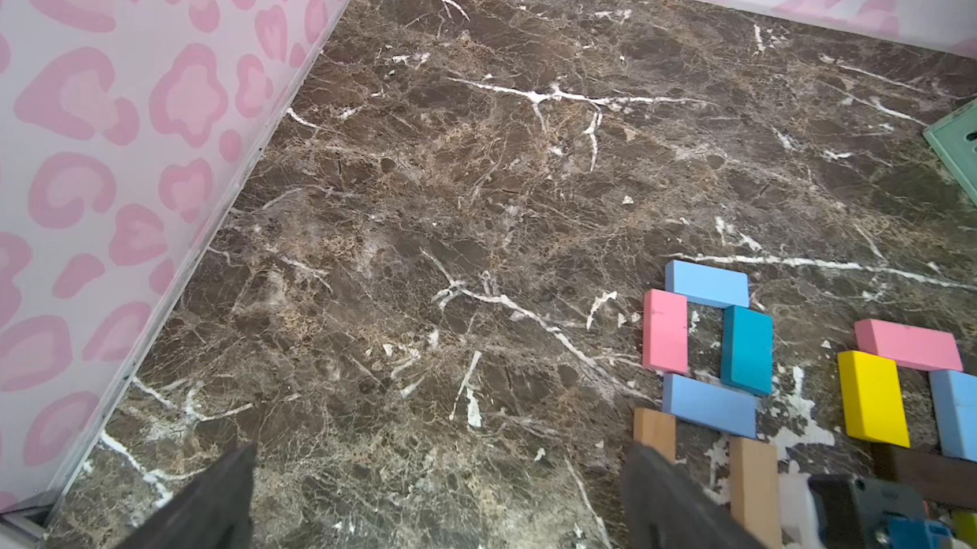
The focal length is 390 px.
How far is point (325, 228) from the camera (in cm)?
37.3
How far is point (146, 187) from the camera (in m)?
0.35
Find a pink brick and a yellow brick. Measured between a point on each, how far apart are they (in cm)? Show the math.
Pink brick: pixel (666, 330), depth ≈ 31.4 cm
Yellow brick: pixel (871, 402), depth ≈ 29.0 cm
Gap across the image ≈ 14.9 cm
Depth gap = 31.4 - 29.0 = 2.4 cm
Distance = √(gap across the image² + depth gap²) = √(14.9² + 2.4²) = 15.1 cm
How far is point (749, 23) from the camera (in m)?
0.46
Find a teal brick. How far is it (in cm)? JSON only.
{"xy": [746, 348], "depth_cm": 30.7}
